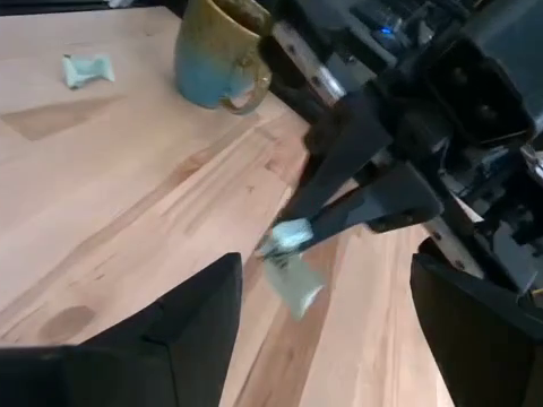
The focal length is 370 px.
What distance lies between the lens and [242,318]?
0.277 metres

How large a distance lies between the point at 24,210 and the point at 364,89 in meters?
0.223

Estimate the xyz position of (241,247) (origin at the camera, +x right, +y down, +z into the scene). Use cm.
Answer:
(-2.6, 3.8, 32.4)

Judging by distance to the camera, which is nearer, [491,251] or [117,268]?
[491,251]

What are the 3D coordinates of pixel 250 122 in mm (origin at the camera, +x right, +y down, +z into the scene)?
(-26, -103, 473)

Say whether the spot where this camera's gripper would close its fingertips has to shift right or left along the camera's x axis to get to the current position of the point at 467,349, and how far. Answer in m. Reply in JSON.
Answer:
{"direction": "right", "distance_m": 0.023}

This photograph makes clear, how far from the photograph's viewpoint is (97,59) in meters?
0.370

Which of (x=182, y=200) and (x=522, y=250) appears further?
(x=182, y=200)

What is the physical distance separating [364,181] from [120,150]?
9.13 inches

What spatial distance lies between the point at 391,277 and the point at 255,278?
0.623 feet

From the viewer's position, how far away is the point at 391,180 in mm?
161

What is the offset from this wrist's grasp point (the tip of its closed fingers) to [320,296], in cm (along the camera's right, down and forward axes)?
(2.7, 6.7, 22.7)

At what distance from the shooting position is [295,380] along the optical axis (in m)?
0.266

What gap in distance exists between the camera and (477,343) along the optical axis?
7.1 cm

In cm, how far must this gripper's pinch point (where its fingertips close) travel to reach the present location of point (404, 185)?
7.2

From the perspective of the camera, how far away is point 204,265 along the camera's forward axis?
29.0 cm

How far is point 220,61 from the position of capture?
0.376 metres

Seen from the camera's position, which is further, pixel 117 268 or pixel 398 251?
pixel 398 251

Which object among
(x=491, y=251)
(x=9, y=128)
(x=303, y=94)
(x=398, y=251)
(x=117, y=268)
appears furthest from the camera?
(x=303, y=94)

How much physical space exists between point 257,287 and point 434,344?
224 millimetres

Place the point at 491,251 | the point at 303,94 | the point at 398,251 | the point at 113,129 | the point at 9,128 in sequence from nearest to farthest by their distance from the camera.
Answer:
the point at 491,251 < the point at 9,128 < the point at 113,129 < the point at 398,251 < the point at 303,94

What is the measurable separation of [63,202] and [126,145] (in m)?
0.086

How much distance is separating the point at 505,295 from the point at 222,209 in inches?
11.20

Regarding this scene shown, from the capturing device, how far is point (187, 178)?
344 millimetres

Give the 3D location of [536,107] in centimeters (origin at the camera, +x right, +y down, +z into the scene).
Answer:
(9.7, -3.5, 12.7)

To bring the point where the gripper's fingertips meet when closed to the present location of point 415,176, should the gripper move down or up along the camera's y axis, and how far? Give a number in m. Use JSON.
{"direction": "up", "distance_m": 0.031}

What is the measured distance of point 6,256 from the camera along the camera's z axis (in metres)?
0.221
